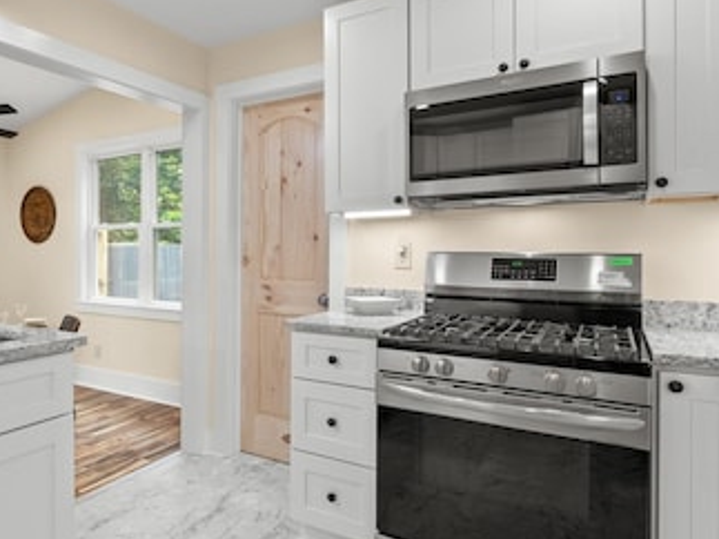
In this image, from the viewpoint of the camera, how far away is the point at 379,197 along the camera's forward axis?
2647mm

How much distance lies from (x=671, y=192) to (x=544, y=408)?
92 centimetres

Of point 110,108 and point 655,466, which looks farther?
point 110,108

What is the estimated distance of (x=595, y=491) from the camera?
194 centimetres

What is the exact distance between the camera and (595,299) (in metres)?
2.52

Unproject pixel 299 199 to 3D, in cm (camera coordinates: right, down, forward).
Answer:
(-40, -44, 334)

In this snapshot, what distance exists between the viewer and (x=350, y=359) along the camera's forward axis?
236 centimetres

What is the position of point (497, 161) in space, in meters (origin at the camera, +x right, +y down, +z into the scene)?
(0.52, -0.45, 2.37)

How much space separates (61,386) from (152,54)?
6.84 ft

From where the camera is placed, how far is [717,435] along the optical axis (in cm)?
188

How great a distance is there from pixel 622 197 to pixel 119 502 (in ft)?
8.87

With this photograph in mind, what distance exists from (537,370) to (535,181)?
0.75m

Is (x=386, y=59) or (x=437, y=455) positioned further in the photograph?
(x=386, y=59)

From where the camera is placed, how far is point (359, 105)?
2.66 meters

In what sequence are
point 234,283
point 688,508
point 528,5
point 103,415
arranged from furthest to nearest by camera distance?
point 103,415, point 234,283, point 528,5, point 688,508

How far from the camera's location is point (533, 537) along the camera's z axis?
200 cm

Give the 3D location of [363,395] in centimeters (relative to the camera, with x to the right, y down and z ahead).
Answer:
(-1, 51, 234)

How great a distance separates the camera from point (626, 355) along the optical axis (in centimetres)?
193

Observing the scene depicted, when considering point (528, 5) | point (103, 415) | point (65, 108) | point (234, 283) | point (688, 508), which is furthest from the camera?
point (65, 108)

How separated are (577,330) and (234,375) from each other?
201cm

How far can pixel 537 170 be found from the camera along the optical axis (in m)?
2.31

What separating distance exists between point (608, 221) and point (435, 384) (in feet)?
3.57

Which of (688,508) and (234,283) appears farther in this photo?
(234,283)
